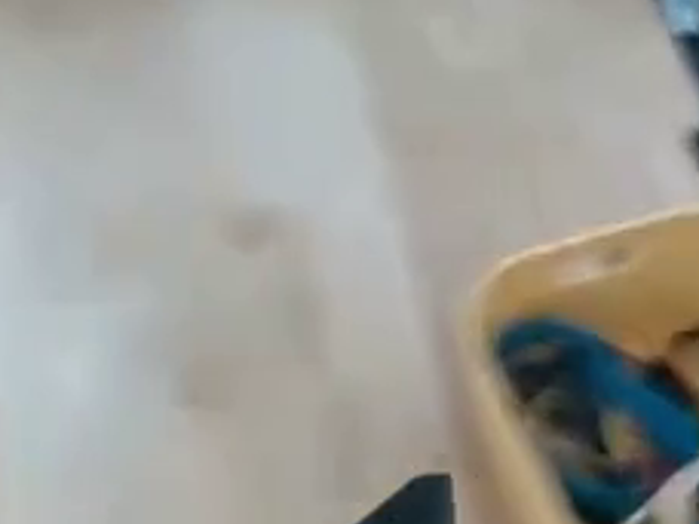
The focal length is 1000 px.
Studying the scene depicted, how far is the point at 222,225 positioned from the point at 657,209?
21.5cm

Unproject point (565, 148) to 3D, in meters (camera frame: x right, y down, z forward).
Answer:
(0.114, -0.059, 0.514)

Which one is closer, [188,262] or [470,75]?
[188,262]

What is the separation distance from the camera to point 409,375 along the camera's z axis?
17.18 inches

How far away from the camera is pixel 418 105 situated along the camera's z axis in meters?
0.525

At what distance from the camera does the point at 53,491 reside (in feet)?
1.322

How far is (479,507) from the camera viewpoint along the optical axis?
1.323ft

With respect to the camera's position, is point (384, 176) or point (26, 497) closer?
point (26, 497)

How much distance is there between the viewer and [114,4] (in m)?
0.555

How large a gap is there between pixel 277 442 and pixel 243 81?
0.202 meters

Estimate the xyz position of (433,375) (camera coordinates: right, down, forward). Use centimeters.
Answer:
(3.8, 5.0, 43.7)

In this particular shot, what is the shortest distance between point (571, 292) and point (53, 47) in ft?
0.974

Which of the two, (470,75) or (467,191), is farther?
(470,75)

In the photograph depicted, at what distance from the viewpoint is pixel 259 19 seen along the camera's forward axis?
0.556 m

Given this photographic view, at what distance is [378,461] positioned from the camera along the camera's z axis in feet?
1.355

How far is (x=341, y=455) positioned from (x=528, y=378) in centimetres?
8.4

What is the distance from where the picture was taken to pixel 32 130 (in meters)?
0.504

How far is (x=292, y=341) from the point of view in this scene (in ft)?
1.456

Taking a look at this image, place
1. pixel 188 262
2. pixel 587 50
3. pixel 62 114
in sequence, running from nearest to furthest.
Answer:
pixel 188 262
pixel 62 114
pixel 587 50

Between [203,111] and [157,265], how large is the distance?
0.306ft

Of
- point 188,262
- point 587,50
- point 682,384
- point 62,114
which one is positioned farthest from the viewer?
point 587,50

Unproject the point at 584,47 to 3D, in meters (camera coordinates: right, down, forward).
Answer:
(0.134, -0.122, 0.558)

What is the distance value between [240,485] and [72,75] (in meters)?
0.236
